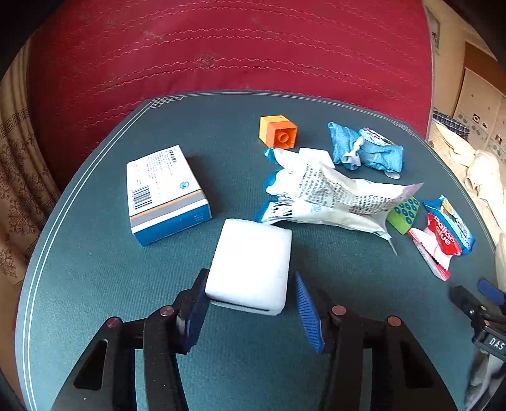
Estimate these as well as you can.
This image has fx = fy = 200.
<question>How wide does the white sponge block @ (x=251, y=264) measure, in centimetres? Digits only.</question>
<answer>4.3</answer>
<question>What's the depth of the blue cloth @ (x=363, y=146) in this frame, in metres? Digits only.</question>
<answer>0.201</answer>
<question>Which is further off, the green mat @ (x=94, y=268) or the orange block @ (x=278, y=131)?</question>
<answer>orange block</answer>
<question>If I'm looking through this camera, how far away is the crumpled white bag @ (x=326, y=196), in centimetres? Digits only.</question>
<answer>13.3</answer>
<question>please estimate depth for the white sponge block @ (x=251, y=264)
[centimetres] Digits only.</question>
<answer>10.6</answer>
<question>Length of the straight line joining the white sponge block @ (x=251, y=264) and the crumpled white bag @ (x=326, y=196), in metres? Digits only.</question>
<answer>0.073</answer>
